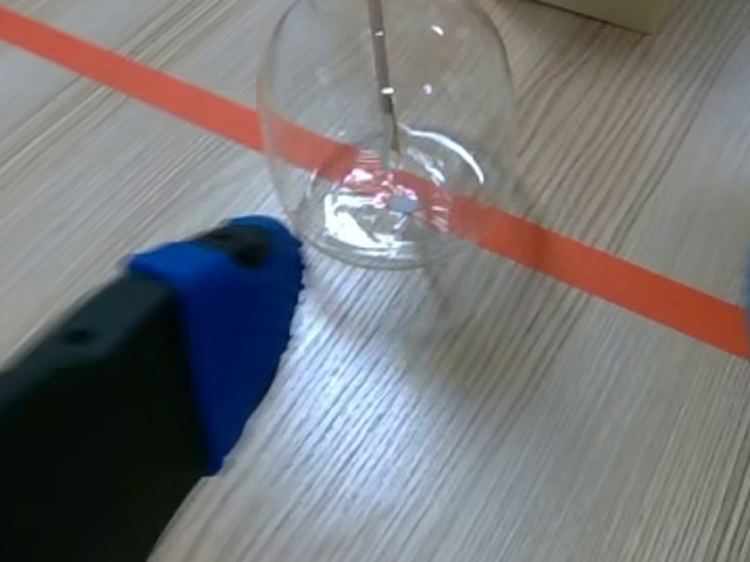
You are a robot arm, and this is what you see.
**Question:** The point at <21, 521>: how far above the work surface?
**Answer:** Measured up from the work surface, the point at <21, 521> is at 182 mm.

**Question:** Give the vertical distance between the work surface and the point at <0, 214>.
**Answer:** The point at <0, 214> is 0 mm above the work surface.

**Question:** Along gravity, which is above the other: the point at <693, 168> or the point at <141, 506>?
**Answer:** The one that's higher is the point at <141, 506>.

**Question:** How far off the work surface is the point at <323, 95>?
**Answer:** The point at <323, 95> is 79 mm above the work surface.

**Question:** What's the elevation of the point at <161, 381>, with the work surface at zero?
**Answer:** Relative to the work surface, the height of the point at <161, 381> is 173 mm.

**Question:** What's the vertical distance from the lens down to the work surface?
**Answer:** The camera is 256 mm above the work surface.

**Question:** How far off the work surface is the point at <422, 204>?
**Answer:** Measured up from the work surface, the point at <422, 204> is at 35 mm.

